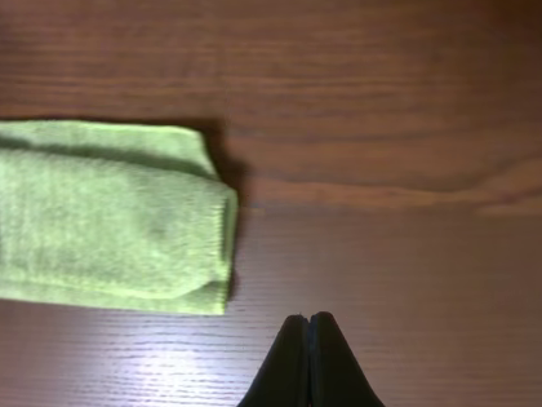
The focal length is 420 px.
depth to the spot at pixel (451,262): 0.266 meters
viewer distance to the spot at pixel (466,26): 0.255 meters
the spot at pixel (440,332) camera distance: 0.269 meters
